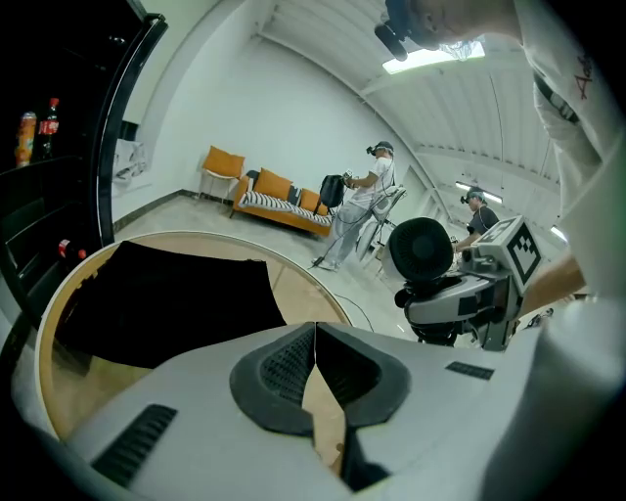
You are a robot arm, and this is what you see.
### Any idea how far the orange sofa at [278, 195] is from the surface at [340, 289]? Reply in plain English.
approx 1.59 meters

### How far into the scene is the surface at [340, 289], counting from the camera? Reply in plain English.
It's roughly 1.44 meters from the lens.

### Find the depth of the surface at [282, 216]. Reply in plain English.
1.90 meters.

